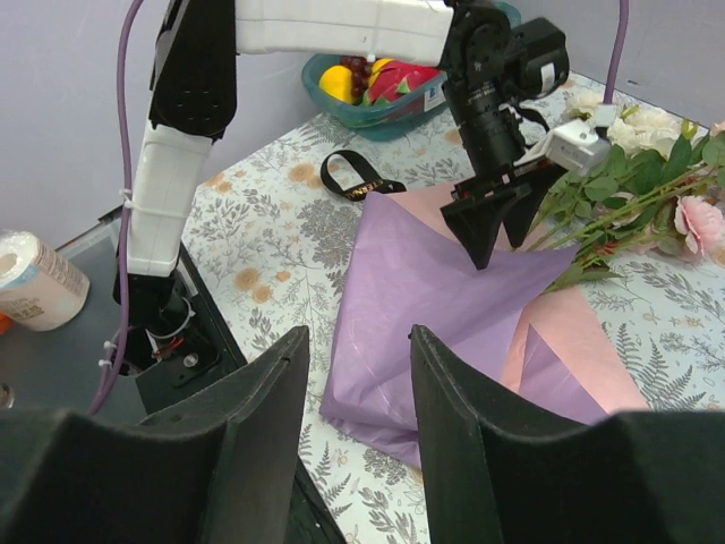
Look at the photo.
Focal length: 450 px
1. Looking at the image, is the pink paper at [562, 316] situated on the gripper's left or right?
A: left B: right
B
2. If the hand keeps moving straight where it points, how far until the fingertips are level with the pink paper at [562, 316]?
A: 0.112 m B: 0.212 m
B
